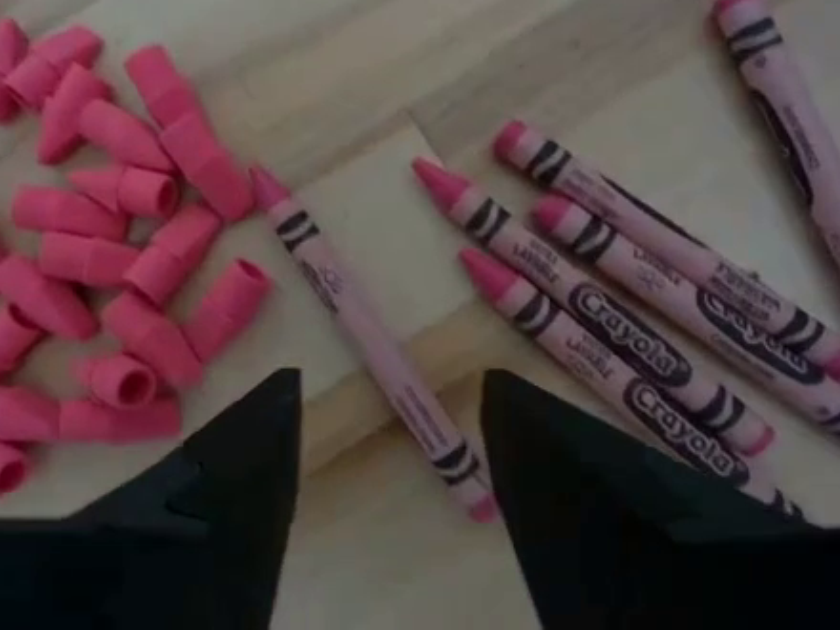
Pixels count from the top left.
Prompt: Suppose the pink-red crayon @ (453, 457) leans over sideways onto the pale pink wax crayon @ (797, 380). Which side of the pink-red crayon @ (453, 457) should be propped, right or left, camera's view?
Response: right

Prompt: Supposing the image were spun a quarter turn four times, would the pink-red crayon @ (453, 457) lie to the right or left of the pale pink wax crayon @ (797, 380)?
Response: left

